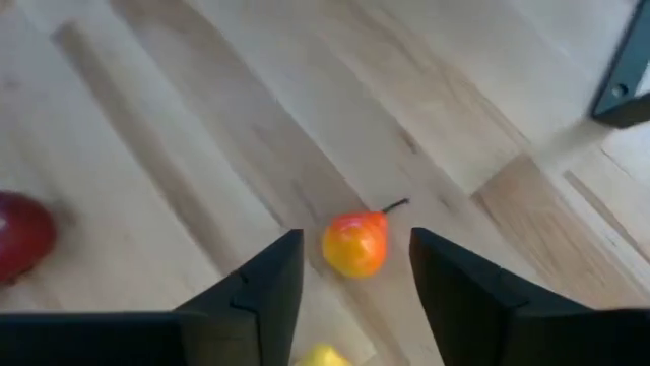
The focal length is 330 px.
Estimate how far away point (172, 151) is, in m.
0.195
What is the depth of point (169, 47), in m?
0.204
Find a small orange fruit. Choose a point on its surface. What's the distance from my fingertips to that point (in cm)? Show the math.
Where the fingertips would meet: pixel (363, 239), depth ~ 10.9 cm
Small orange fruit: pixel (355, 235), depth ~ 15.2 cm
Forward = object depth - fingertip depth = 15.2 - 10.9 = 4.3 cm
Right of the fingertips ~ 0.1 cm
Down from the fingertips ~ 0.6 cm
Straight-line distance = sqrt(forward**2 + right**2 + down**2) = sqrt(4.3**2 + 0.1**2 + 0.6**2) = 4.3 cm
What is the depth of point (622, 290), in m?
0.159
